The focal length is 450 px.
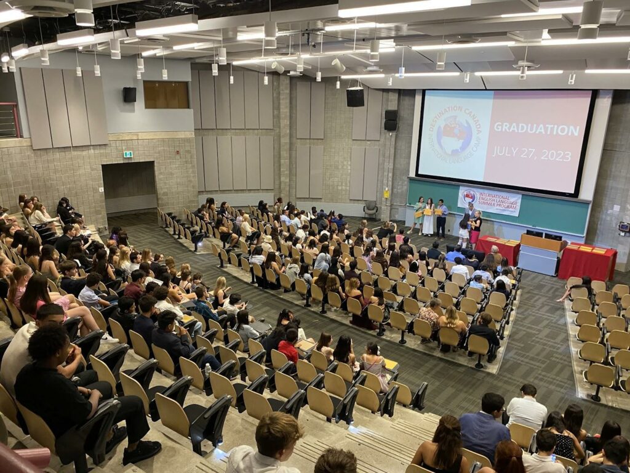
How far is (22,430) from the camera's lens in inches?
147

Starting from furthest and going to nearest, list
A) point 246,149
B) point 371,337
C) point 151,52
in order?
1. point 246,149
2. point 151,52
3. point 371,337

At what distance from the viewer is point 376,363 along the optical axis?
242 inches

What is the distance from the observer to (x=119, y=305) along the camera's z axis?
5.94 metres

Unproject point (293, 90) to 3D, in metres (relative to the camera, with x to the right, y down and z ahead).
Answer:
(-0.86, -5.75, 17.95)

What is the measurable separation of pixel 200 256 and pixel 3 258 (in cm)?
656

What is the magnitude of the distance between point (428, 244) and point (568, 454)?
11215 millimetres

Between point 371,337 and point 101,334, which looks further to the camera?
point 371,337

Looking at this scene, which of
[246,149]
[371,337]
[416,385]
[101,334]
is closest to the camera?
[101,334]

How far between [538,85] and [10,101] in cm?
1539

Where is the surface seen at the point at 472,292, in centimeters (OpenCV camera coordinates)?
(329, 117, 947)

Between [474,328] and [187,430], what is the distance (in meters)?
5.39

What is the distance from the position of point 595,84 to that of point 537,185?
10.4 feet

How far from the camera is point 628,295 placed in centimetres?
920

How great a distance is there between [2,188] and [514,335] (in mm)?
13570

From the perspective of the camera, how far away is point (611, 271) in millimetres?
12211

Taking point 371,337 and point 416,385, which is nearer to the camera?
point 416,385

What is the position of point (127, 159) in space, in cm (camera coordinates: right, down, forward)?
(-634, -261, 1537)

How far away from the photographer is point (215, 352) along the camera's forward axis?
20.6 ft

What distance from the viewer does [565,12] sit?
6391 mm

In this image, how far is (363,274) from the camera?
10.2 m

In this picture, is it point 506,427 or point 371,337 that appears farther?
point 371,337

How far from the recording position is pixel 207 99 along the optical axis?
56.7 ft
